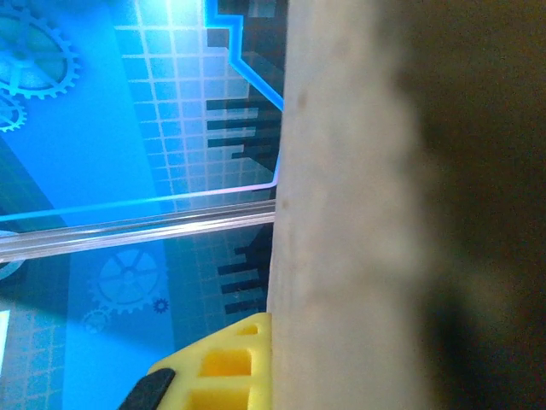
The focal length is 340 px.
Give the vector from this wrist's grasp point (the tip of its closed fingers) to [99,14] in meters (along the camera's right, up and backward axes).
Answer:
(-0.201, 0.257, -0.285)

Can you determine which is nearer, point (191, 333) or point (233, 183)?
point (191, 333)

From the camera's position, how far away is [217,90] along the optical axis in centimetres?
50.5

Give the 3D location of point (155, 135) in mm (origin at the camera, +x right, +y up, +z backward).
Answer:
(-195, 120, -546)

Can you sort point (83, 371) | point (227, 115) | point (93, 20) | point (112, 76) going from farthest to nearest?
1. point (83, 371)
2. point (227, 115)
3. point (112, 76)
4. point (93, 20)

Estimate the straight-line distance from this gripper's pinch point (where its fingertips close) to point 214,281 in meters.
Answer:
0.643

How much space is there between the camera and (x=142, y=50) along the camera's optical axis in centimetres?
42.5

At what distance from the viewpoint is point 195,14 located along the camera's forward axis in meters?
0.402

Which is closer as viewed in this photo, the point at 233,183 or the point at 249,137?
the point at 249,137

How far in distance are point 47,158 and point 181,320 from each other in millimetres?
374

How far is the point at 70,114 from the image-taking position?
474mm

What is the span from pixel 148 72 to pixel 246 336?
1.518ft

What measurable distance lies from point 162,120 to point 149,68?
0.092 m

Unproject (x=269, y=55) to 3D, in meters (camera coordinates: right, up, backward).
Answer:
(-0.007, 0.217, -0.474)

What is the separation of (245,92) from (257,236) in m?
0.361

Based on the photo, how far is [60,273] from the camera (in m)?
0.669

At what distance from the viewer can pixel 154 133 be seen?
0.544 m

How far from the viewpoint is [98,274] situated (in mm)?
680

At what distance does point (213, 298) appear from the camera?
0.691 m

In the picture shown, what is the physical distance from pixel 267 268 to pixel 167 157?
321 mm

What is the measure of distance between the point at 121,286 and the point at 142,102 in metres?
0.383

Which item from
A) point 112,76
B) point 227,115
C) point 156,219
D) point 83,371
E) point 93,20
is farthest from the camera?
point 156,219

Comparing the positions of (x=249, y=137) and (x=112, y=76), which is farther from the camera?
(x=249, y=137)

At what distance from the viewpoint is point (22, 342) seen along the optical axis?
596 millimetres

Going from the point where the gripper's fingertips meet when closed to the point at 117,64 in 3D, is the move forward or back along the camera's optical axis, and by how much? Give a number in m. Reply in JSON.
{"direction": "forward", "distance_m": 0.339}

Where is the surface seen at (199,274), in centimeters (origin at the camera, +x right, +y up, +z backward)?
(-16.1, -14.1, -71.5)

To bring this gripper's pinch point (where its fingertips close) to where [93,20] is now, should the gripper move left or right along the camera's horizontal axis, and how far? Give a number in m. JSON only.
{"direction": "left", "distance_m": 0.211}
